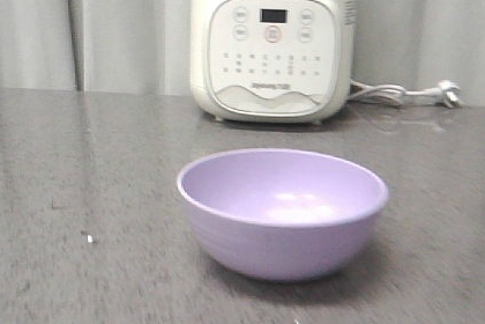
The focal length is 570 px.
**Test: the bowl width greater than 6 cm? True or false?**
True.

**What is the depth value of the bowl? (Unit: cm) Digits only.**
31.9

